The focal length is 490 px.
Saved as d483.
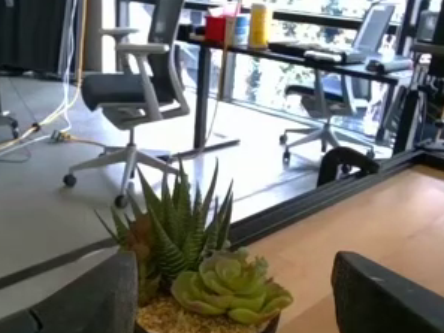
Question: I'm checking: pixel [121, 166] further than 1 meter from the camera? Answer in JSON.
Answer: {"answer": true}

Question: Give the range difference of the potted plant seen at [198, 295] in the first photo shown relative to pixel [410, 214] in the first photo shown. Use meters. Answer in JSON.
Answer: {"answer_m": -0.32}

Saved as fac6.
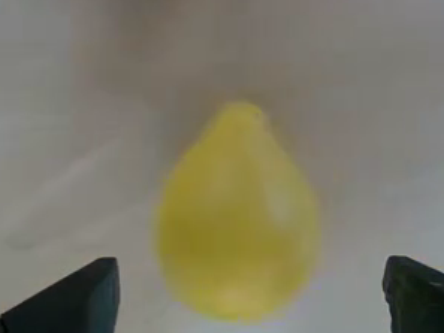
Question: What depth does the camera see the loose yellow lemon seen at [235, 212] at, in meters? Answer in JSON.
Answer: {"answer_m": 0.14}

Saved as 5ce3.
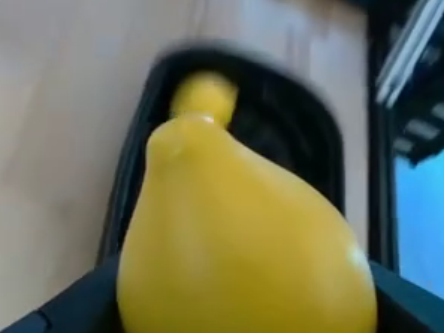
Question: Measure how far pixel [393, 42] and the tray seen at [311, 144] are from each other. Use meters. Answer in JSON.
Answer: {"answer_m": 0.22}

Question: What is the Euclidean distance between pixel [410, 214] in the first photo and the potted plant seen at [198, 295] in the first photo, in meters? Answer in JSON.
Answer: {"answer_m": 0.40}

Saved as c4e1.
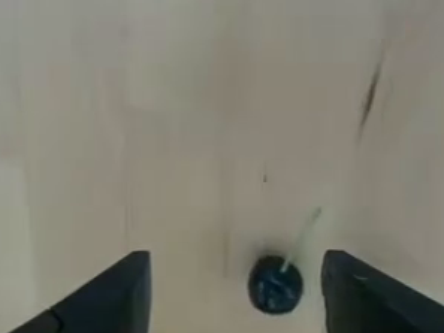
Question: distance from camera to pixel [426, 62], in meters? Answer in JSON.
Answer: {"answer_m": 0.19}

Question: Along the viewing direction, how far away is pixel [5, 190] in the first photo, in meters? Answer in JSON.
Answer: {"answer_m": 2.57}

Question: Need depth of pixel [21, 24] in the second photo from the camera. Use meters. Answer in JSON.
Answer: {"answer_m": 0.13}

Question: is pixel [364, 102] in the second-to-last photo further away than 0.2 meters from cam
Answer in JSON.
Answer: {"answer": true}

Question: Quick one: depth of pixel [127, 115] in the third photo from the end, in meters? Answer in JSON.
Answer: {"answer_m": 0.14}

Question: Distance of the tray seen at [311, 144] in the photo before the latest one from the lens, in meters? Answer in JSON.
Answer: {"answer_m": 0.38}

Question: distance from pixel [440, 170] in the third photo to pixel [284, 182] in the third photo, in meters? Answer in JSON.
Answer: {"answer_m": 1.71}

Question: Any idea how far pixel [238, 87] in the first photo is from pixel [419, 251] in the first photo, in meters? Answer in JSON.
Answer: {"answer_m": 3.68}

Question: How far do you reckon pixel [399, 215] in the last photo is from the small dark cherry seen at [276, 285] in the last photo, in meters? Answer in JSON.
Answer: {"answer_m": 0.06}

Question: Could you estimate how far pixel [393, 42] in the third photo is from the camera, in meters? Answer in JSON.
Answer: {"answer_m": 0.53}

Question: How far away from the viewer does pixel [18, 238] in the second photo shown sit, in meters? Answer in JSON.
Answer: {"answer_m": 0.17}

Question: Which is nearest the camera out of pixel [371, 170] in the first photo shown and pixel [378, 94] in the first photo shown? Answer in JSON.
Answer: {"answer": "pixel [371, 170] in the first photo shown"}

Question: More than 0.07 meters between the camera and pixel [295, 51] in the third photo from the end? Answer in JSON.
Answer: {"answer": true}

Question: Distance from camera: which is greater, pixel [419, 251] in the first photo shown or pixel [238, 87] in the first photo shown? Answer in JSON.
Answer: {"answer": "pixel [238, 87] in the first photo shown"}

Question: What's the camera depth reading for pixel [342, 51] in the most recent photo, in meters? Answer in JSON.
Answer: {"answer_m": 0.20}

